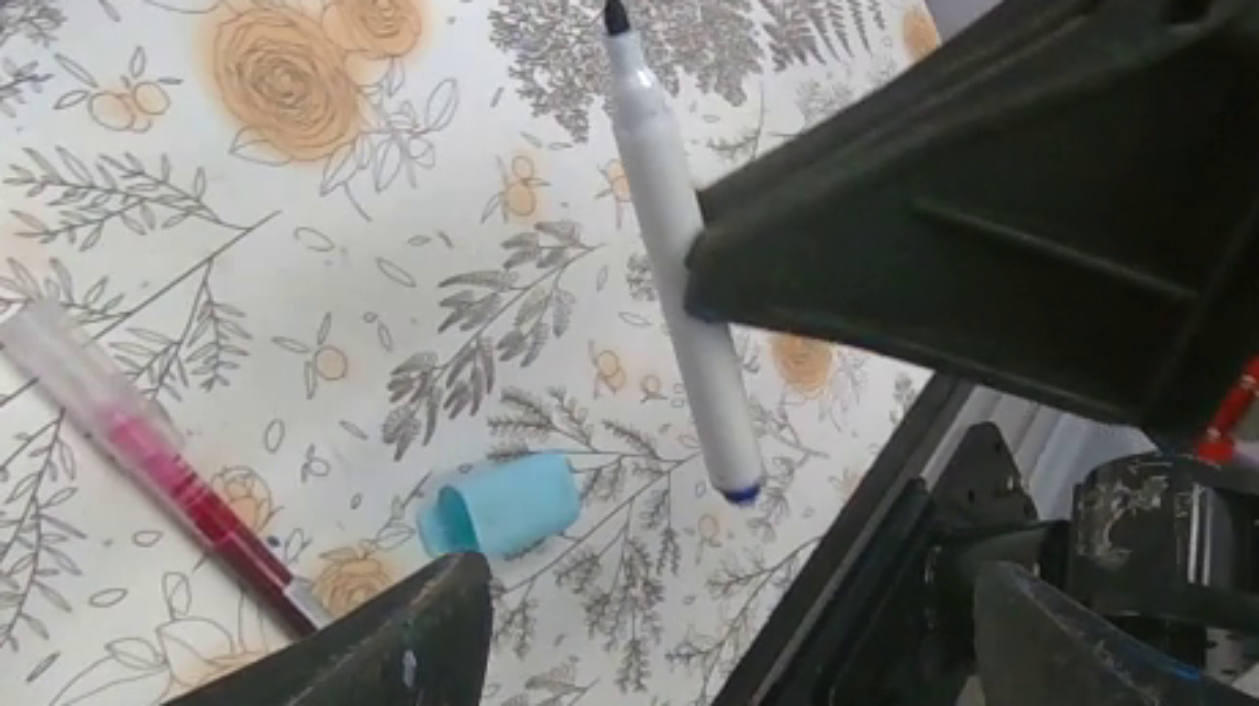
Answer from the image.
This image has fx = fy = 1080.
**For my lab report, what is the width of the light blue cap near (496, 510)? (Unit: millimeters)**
26mm.

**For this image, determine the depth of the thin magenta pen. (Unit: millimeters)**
225mm.

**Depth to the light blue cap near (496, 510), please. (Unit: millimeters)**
295mm.

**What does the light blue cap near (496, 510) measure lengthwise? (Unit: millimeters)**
46mm.

